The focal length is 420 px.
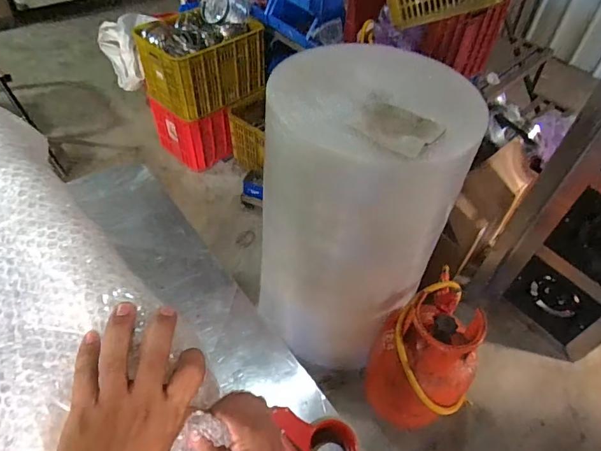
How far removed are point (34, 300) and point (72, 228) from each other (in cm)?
7.1

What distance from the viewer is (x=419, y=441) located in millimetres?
1368

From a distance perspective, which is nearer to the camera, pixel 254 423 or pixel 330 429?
pixel 254 423

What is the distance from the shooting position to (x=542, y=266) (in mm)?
1543

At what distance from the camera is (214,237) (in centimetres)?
231.0

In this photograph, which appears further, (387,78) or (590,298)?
(590,298)

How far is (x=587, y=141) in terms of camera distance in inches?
46.41

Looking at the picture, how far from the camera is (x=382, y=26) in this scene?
1485 mm

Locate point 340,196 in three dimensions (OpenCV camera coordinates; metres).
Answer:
(0.101, -0.073, 1.039)

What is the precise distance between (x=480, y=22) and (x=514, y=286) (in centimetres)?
106.0

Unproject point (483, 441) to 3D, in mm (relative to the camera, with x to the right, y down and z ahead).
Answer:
(626, 739, 1380)

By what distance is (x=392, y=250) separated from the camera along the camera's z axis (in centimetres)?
112.7

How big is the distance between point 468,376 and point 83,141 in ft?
7.29

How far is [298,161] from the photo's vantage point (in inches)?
39.05

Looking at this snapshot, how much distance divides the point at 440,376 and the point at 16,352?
1.03 meters

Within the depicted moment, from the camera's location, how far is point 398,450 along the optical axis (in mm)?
1349

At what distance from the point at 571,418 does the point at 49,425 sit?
1686mm

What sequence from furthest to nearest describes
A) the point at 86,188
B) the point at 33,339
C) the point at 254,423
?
the point at 86,188
the point at 254,423
the point at 33,339

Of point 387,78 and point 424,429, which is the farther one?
point 424,429

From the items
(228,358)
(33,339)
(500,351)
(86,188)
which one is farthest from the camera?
(500,351)

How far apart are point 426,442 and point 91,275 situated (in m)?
1.34

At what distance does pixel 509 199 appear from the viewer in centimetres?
167.2

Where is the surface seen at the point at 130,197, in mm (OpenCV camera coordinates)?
(-459, -77, 1167)
